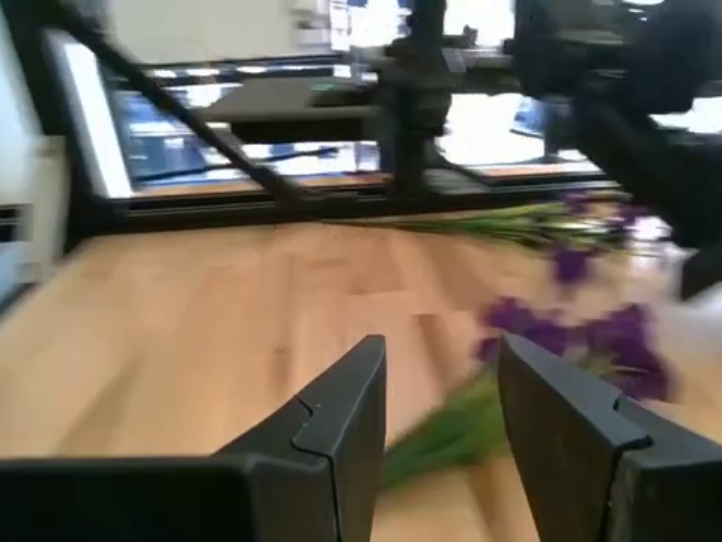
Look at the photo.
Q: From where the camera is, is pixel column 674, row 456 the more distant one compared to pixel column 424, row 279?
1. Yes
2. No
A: 2
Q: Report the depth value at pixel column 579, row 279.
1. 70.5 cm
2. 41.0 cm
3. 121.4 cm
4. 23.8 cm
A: 2
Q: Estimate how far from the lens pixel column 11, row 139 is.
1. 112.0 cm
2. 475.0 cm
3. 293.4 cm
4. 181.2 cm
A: 3
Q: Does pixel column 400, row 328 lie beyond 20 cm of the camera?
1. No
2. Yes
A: 2
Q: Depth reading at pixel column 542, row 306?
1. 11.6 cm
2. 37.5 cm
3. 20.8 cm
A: 2
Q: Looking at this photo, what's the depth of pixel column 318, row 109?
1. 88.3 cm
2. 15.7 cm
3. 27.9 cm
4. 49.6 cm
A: 1
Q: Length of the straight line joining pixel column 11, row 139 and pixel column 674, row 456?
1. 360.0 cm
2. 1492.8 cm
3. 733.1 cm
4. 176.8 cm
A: 1
